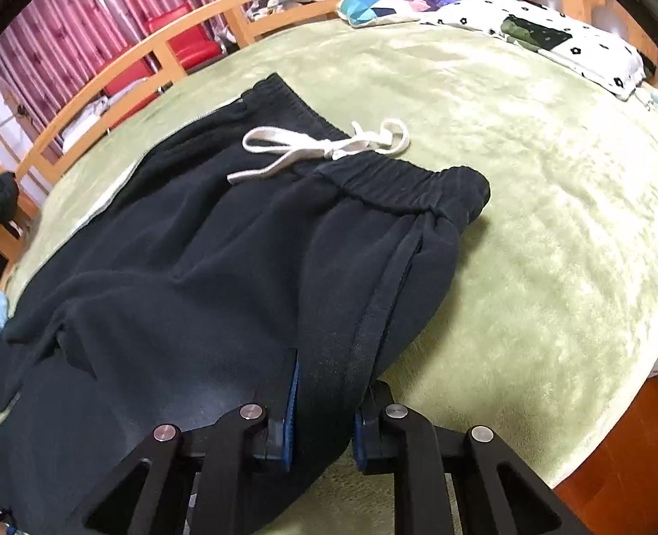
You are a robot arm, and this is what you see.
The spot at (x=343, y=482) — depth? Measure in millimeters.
~111 mm
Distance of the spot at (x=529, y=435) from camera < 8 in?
yes
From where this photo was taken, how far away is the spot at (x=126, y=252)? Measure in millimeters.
~219 mm
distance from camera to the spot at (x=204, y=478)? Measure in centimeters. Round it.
~5 cm
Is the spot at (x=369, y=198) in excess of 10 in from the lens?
no
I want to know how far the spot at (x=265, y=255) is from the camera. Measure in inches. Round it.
~6 in
